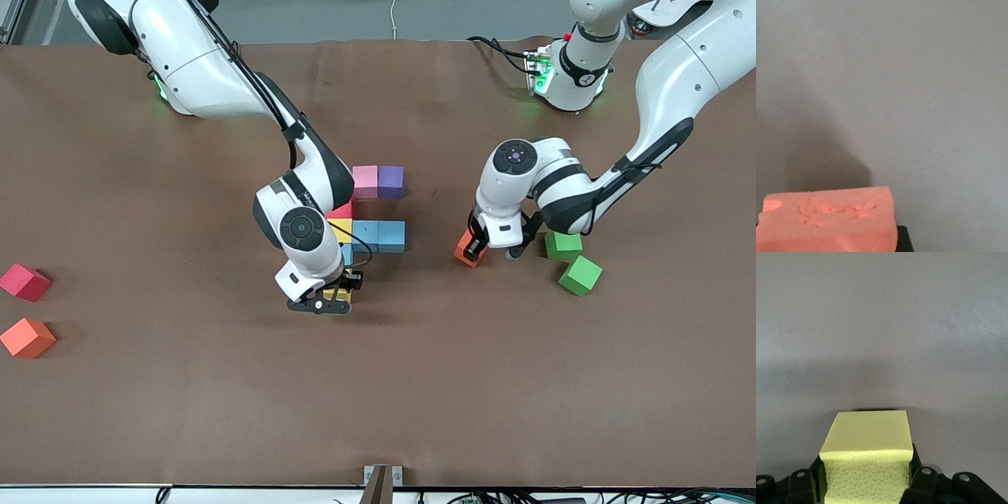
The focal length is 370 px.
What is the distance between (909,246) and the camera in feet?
0.466

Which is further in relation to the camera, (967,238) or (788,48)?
(967,238)

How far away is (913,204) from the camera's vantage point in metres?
0.210

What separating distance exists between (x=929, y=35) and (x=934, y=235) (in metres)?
0.111

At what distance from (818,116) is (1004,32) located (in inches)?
4.36

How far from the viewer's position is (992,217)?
21.8 cm

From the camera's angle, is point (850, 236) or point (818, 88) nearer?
point (850, 236)

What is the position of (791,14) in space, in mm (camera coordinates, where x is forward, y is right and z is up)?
(187, -47, 58)

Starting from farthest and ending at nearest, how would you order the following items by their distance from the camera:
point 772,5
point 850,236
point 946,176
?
point 946,176, point 772,5, point 850,236

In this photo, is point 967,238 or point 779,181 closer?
point 779,181

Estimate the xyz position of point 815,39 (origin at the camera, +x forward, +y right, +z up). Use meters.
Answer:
(0.191, -0.035, 0.045)

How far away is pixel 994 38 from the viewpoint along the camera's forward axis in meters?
0.206

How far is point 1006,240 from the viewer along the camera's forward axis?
0.727ft

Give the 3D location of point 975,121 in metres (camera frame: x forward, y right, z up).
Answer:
(0.210, 0.052, 0.002)

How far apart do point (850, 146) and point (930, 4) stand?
8.7 cm

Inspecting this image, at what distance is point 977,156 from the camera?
212mm

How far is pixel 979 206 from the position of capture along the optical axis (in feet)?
0.710

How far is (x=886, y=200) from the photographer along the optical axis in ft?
0.529

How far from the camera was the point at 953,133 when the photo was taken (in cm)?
20.9

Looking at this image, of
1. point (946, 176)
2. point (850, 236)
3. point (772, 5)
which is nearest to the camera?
point (850, 236)

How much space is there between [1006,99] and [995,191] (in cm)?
5.2

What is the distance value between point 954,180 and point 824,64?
9.7 cm

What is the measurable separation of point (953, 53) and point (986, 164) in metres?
0.065
